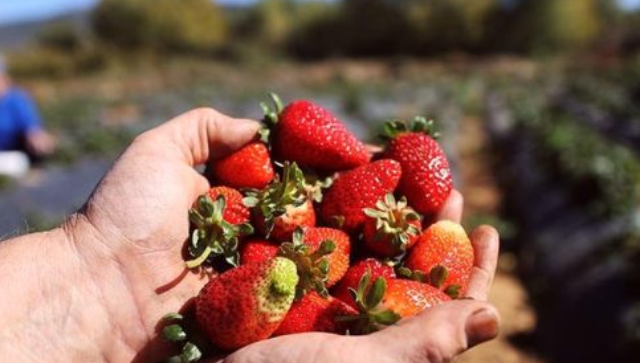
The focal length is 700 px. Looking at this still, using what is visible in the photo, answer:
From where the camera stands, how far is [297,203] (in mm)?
2186

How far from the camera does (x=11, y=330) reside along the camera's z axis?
6.36 ft

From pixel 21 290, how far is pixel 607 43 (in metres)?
58.4

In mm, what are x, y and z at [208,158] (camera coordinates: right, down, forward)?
(-383, -79, 2402)

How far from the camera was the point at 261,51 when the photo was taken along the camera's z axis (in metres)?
55.5

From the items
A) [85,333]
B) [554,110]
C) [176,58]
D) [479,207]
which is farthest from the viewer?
[176,58]

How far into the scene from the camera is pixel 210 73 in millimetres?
44108

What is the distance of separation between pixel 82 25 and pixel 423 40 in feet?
92.1

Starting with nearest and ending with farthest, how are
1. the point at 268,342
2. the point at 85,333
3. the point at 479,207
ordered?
the point at 268,342 < the point at 85,333 < the point at 479,207

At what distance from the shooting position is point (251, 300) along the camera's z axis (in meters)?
1.77

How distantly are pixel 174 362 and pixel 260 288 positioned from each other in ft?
8.34

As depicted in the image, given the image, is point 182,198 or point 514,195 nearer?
point 182,198

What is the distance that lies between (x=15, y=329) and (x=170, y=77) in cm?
4285

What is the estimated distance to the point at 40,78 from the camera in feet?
156

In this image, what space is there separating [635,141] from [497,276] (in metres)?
7.32

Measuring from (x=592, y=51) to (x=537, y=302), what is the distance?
171 ft

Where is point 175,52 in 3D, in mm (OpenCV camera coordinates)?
(-11777, -10509, 57189)

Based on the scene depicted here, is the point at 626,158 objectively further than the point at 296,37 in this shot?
No

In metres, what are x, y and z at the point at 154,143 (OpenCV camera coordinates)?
(-0.52, -0.12, 2.21)

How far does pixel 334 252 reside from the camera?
2.10 m

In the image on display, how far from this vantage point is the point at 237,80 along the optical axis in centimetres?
4118

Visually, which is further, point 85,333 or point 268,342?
point 85,333

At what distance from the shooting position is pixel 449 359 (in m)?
1.55
